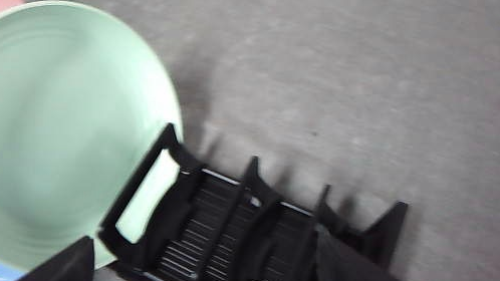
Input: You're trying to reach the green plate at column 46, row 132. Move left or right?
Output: left
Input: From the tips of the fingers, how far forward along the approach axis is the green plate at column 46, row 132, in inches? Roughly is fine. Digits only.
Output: 9
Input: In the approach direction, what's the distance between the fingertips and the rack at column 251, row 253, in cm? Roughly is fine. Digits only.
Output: 20
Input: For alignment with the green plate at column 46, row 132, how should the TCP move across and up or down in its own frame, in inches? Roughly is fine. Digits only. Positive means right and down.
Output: (-5, 2)
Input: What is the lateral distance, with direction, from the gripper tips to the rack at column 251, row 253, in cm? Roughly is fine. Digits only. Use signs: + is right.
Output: 4
